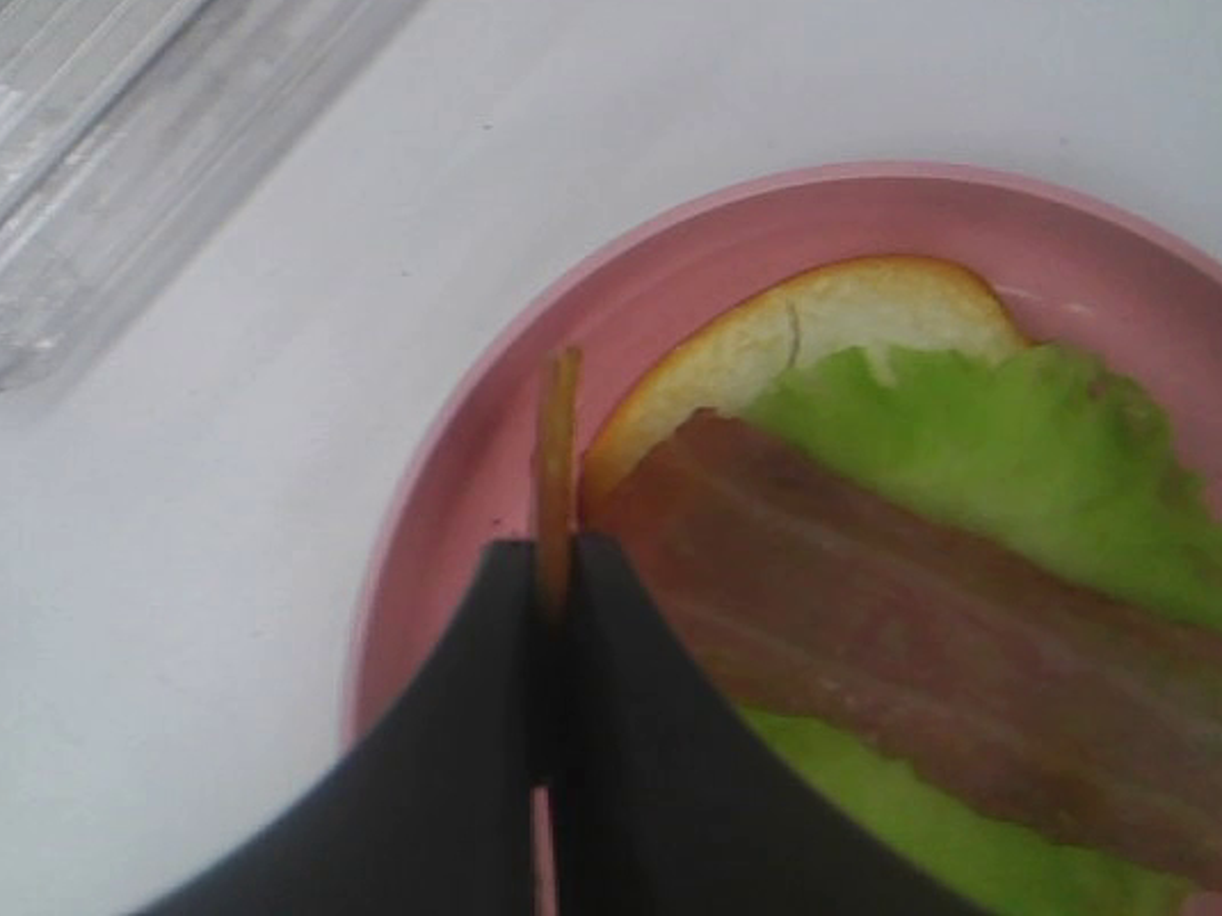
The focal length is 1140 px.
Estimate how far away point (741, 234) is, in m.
0.237
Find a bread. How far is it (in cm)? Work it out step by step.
Position in the image: (880, 300)
Opposite edges: (608, 421), (986, 284)
Size in pixels = √((986 − 608)² + (421 − 284)²) = 402 px
Physical size ≈ 8.1 cm
Distance from the camera = focal length × physical size ÷ size in pixels = 1140 × 8.1 ÷ 402 = 23.0 cm
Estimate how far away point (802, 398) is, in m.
0.223
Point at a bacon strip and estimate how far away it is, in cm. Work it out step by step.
Position in the image: (1088, 720)
Opposite edges: (903, 756), (997, 546)
Size in pixels = √((997 − 903)² + (756 − 546)²) = 230 px
Physical size ≈ 4.2 cm
Distance from the camera = focal length × physical size ÷ size in pixels = 1140 × 4.2 ÷ 230 = 20.8 cm
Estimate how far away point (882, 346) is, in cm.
22.7
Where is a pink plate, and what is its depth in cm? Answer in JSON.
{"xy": [1088, 275], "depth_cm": 23.4}
